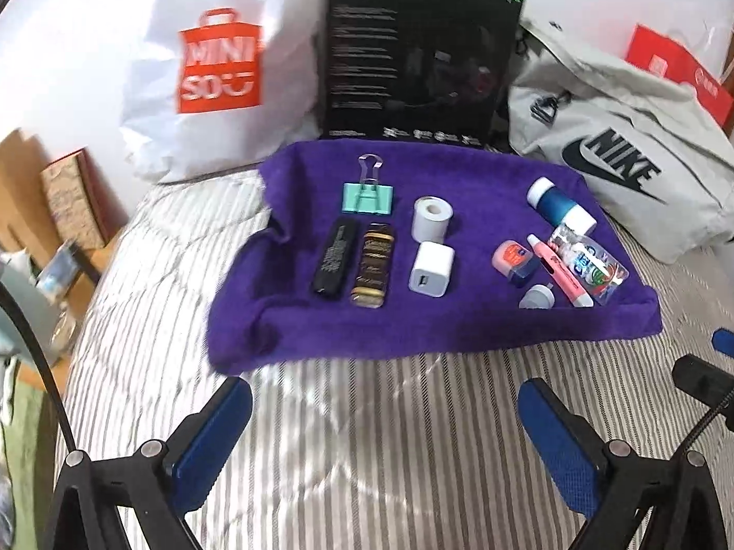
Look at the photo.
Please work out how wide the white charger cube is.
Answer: 2.6 cm.
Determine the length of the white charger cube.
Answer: 3.9 cm.
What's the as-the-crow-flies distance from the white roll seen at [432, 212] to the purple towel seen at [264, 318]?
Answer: 15.7 cm.
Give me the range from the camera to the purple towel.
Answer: 18.0 cm.
